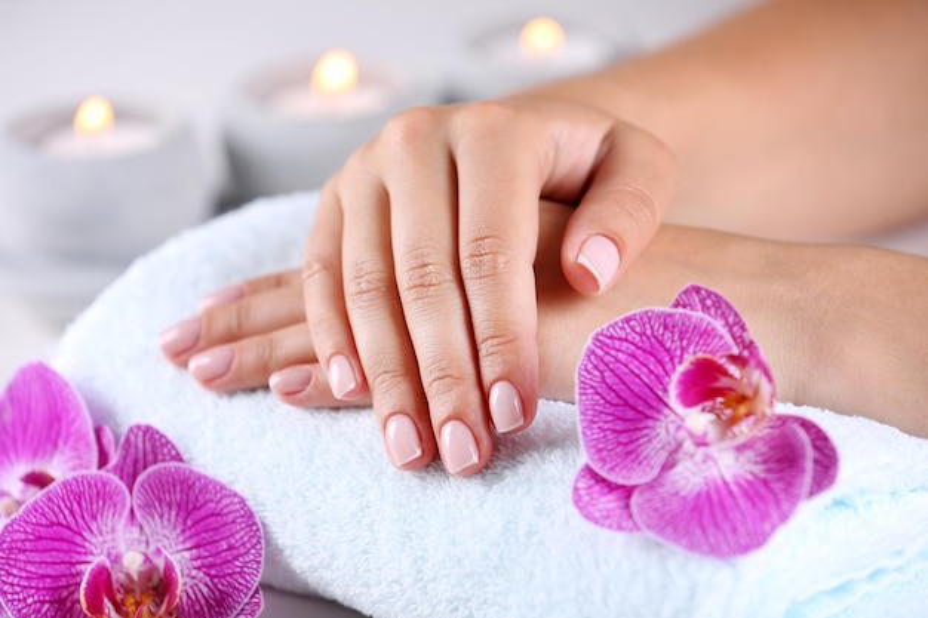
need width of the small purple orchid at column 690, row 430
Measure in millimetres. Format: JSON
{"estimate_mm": 63}
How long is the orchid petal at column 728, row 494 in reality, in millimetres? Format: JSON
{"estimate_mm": 43}
